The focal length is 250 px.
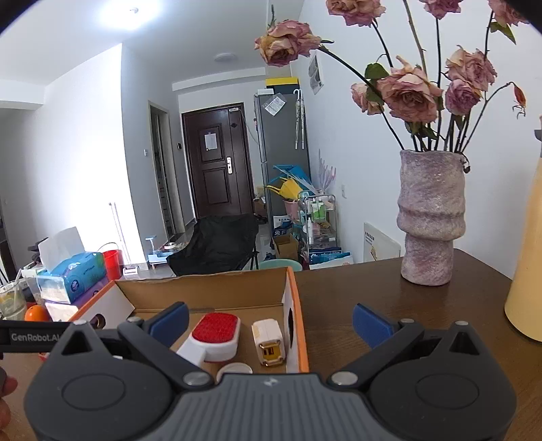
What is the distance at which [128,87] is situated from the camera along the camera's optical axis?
213.9 cm

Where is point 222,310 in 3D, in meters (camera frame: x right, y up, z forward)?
(-0.084, -0.110, 0.411)

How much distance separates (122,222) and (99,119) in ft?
3.994

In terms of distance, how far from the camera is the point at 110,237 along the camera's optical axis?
2.452m

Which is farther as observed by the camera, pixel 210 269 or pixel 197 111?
pixel 197 111

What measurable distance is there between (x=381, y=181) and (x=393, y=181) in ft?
0.386

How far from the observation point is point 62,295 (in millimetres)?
325

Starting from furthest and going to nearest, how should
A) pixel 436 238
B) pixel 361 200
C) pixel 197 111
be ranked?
pixel 197 111 → pixel 361 200 → pixel 436 238

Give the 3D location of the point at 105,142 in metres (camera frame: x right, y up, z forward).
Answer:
(-1.802, 1.101, 2.125)

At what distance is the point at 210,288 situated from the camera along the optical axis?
399 mm

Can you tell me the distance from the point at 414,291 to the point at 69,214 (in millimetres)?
3352

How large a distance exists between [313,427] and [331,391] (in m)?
0.012

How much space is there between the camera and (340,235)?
6.329 feet

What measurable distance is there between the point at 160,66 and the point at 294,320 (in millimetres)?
4091

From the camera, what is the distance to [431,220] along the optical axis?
1.151 feet

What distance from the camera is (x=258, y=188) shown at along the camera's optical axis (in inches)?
174.73

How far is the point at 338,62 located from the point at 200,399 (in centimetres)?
174.4

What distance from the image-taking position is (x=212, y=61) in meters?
3.038

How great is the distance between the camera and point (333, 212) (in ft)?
6.248

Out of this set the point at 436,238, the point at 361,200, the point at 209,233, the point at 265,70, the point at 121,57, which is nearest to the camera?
the point at 436,238

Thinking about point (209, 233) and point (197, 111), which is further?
point (197, 111)

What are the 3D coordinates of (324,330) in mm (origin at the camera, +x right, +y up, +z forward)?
(74, -121, 338)

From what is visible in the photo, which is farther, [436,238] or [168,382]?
[436,238]
